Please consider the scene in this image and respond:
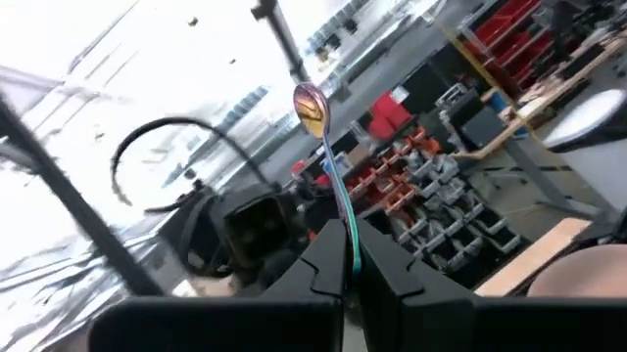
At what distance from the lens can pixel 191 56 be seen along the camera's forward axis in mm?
3166

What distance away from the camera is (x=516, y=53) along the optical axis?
422.0 cm

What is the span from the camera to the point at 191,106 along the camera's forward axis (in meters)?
3.76

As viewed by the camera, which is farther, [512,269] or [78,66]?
[78,66]

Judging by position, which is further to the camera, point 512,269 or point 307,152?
point 307,152

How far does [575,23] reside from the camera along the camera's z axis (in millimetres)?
2445

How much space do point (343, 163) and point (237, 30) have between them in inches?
80.92

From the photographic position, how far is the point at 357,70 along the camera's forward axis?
15.604ft

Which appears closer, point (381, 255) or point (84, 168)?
point (381, 255)

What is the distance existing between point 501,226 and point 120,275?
215.0 cm

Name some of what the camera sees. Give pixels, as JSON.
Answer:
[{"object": "long iridescent spoon", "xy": [338, 181]}]

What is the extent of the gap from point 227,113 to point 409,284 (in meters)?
4.35

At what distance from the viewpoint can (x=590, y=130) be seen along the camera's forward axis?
1591 millimetres

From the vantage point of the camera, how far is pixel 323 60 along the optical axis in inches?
181.93

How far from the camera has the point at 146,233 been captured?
4506mm

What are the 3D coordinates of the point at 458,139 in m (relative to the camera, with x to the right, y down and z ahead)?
(0.989, -0.270, 2.173)

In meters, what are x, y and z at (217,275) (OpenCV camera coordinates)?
(-0.081, 0.081, 0.265)

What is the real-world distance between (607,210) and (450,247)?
936mm
